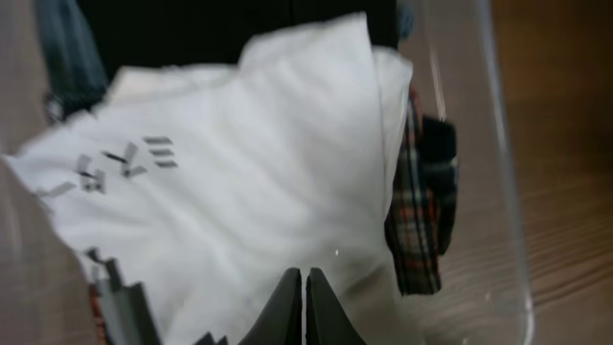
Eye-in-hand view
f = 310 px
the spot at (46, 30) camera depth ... 15.1 centimetres
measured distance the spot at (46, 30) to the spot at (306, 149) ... 14.4 centimetres
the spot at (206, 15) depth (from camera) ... 16.5 centimetres
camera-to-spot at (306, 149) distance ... 18.7 centimetres
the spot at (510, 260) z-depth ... 36.6 centimetres
